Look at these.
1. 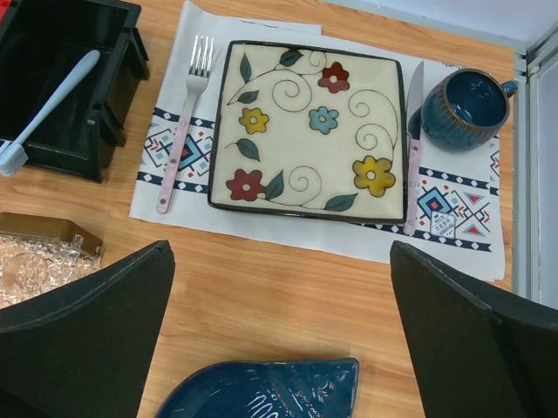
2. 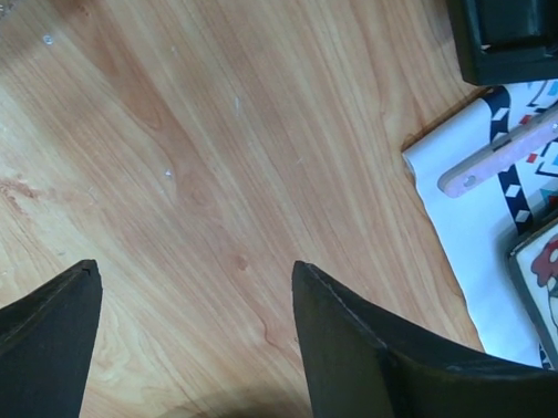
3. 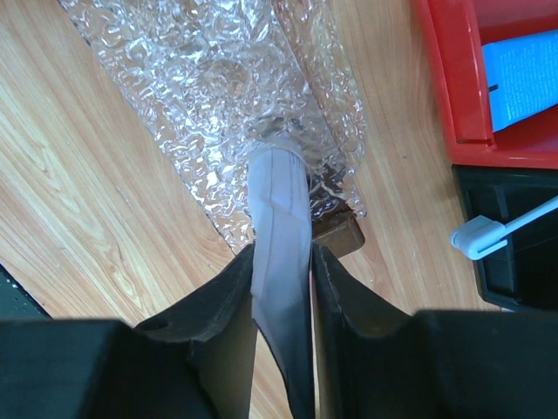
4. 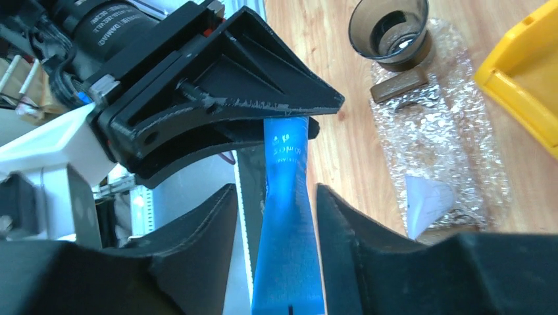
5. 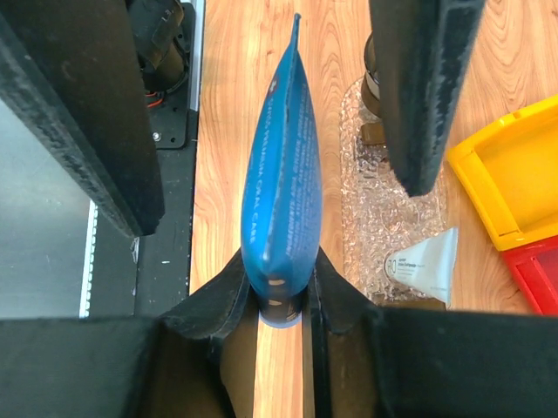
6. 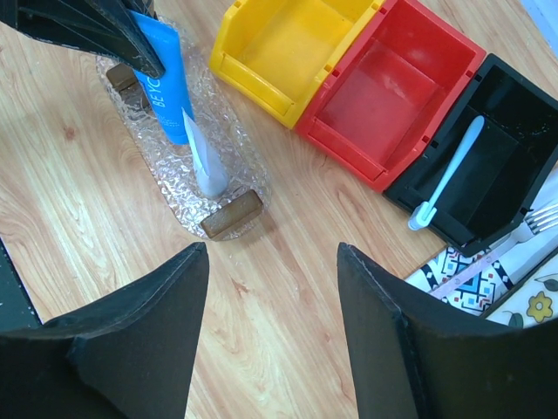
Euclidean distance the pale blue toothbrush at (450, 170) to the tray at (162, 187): 12.7 in
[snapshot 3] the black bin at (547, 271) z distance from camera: 10.7 in
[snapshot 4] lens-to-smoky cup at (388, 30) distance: 14.1 in
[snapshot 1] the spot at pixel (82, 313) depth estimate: 3.3 in
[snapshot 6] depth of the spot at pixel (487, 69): 15.3 in
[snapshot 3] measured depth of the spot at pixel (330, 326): 3.3 in
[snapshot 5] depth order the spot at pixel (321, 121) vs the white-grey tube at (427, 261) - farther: The spot at pixel (321, 121)
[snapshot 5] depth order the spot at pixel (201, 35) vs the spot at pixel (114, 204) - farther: The spot at pixel (201, 35)
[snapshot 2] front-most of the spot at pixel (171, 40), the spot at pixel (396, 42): The spot at pixel (171, 40)
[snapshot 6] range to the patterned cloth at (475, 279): 17.2 in
